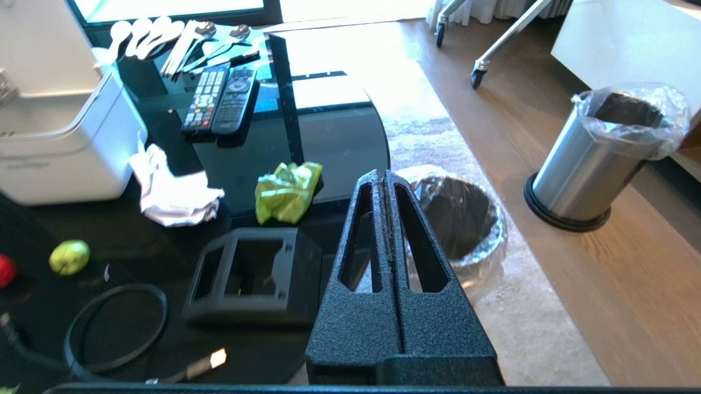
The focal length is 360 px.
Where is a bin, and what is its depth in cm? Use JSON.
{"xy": [604, 162], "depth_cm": 81.6}
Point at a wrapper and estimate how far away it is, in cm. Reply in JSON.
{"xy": [461, 209], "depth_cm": 69.6}
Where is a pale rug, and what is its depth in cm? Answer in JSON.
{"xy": [546, 357], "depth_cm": 76.2}
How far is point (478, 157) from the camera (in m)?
1.18
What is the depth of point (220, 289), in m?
0.35
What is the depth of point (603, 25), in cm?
114.3
